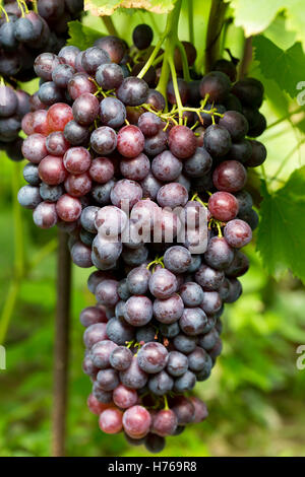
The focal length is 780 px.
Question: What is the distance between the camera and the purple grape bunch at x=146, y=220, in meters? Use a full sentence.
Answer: The distance from the camera to the purple grape bunch at x=146, y=220 is 0.440 m.

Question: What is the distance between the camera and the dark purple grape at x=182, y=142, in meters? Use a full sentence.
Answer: The distance from the camera to the dark purple grape at x=182, y=142 is 0.441 m.

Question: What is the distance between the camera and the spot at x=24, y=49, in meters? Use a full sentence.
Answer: The distance from the camera to the spot at x=24, y=49 is 0.497 m.

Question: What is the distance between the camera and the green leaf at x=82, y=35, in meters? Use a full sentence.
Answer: The distance from the camera to the green leaf at x=82, y=35 is 0.499 m.

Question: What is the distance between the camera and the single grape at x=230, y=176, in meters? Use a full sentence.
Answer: The distance from the camera to the single grape at x=230, y=176 is 0.457 m.

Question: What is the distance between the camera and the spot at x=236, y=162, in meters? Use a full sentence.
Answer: The distance from the camera to the spot at x=236, y=162 is 0.460 m.

